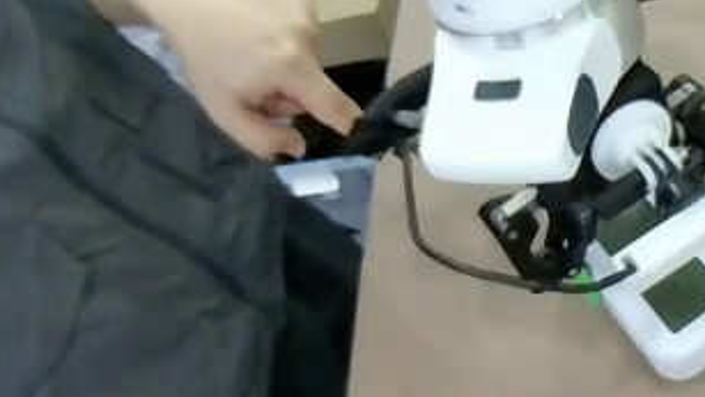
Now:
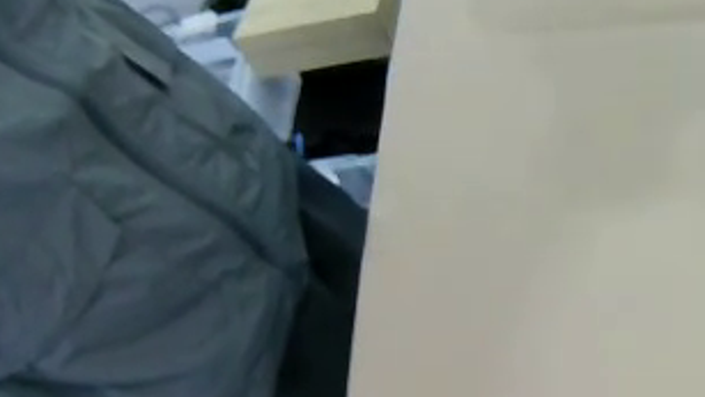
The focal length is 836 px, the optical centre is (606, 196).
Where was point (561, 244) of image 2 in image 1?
hidden
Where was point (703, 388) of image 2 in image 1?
[703, 390]
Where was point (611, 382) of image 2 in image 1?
[611, 384]
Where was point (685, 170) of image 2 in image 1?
hidden
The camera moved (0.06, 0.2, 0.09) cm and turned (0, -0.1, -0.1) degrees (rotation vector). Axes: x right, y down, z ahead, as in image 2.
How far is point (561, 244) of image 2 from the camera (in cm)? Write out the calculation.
In image 1: hidden, so can't triangulate
Depth by eye: about 56.9 cm
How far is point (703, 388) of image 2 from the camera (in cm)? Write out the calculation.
In image 1: (703, 390)
Lens distortion: small
Without the rotation = (703, 390) rotated by (0, 0.1, 0.1) degrees = (704, 390)
Shift in y = 390 - 388 = 2 px, too small to triangulate
Depth by eye: about 51.0 cm
